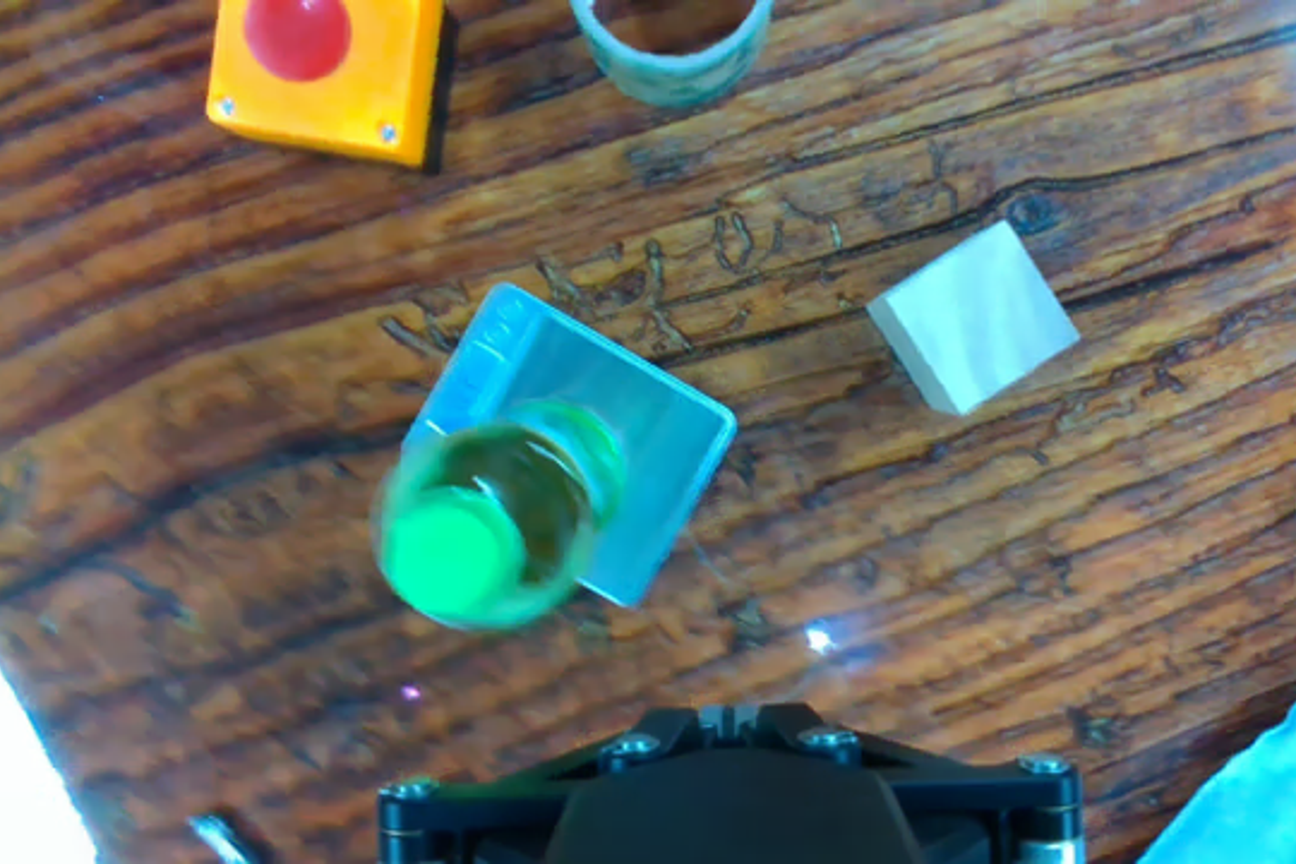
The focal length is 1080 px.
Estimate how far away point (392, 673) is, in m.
0.538
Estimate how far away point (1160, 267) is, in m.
0.533
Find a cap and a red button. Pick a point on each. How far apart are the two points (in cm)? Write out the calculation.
Cap: at (442, 565), depth ≈ 31.1 cm
Red button: at (291, 58), depth ≈ 46.4 cm
Gap in the image plane ≈ 22.6 cm
Depth gap = 46.4 - 31.1 = 15.3 cm
Total distance = √(gap in the image plane² + depth gap²) = √(22.6² + 15.3²) = 27.3 cm
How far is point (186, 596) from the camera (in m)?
0.534
